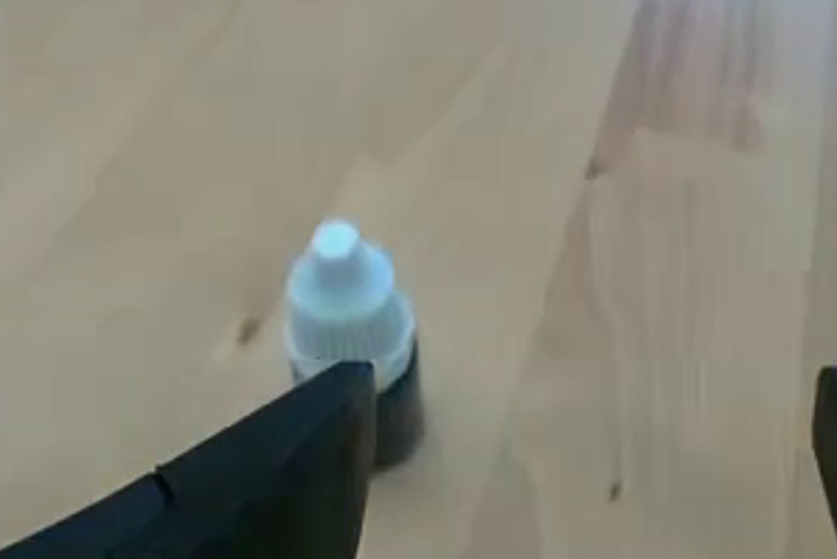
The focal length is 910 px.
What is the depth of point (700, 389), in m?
0.16
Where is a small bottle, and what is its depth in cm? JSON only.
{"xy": [346, 301], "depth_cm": 11.8}
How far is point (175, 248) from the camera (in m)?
0.17
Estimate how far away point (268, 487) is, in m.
0.07
